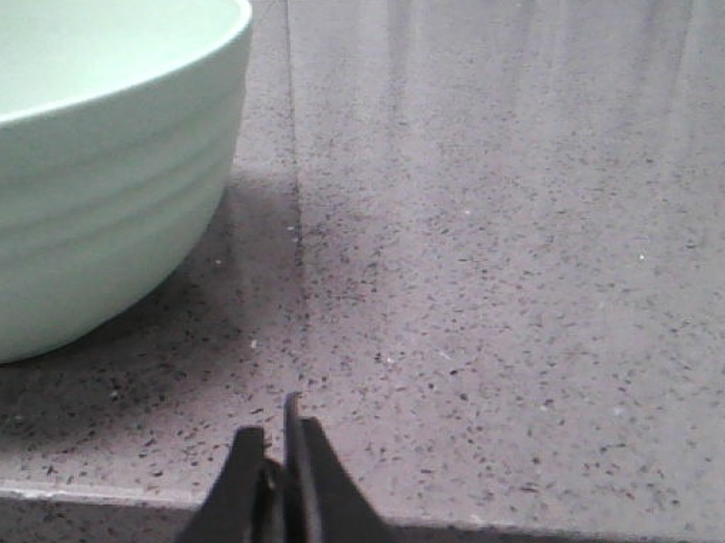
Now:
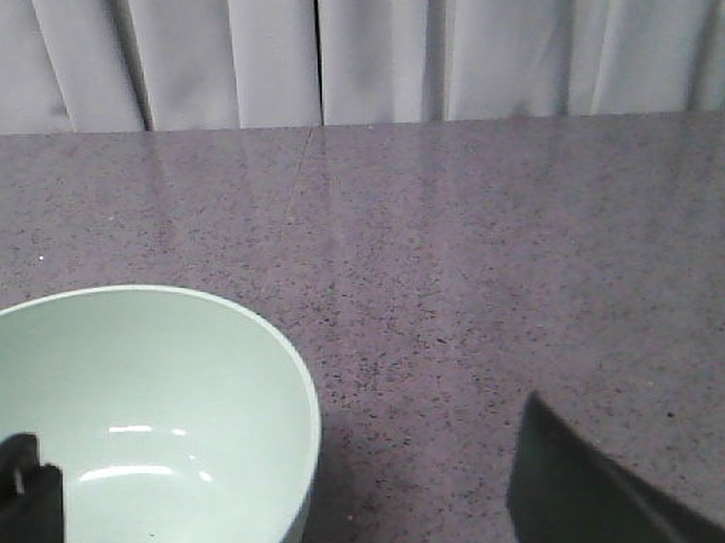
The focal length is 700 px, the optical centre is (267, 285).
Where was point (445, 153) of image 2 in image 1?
[411, 17]
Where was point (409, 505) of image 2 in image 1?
[359, 239]
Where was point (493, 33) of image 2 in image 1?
out of view
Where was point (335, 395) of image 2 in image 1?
[283, 170]
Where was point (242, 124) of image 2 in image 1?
hidden
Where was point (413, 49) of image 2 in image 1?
out of view
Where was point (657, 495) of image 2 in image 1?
on the gripper
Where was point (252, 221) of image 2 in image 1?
hidden
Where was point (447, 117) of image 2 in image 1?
out of view
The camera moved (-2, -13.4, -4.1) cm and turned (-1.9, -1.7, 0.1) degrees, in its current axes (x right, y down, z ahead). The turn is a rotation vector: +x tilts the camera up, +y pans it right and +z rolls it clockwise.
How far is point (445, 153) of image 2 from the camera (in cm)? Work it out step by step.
In image 1: (411, 17)
Lens distortion: small
Corrected for the turn = (411, 17) rotated by (1.9, 1.7, -0.1) degrees = (434, -12)
Shift in y = -12 - 153 = -165 px
Pixels from centre = -12 - 285 = -297 px
Depth = (focal length × move down - pixels from centre × move ahead) / shift = (700 × (-13.4) - (-297) × (-4.1)) / (-165) = (-9380 - 1217.7) / (-165) = -10597.7 / (-165) = 64.2 cm
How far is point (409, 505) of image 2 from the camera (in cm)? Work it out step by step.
In image 1: (359, 239)
Lens distortion: small
Corrected for the turn = (359, 239) rotated by (1.9, 1.7, -0.1) degrees = (380, 215)
Shift in y = 215 - 505 = -290 px
Pixels from centre = 215 - 285 = -70 px
Depth = (focal length × move down - pixels from centre × move ahead) / shift = (700 × (-13.4) - (-70) × (-4.1)) / (-290) = (-9380 - 287) / (-290) = -9667 / (-290) = 33.3 cm
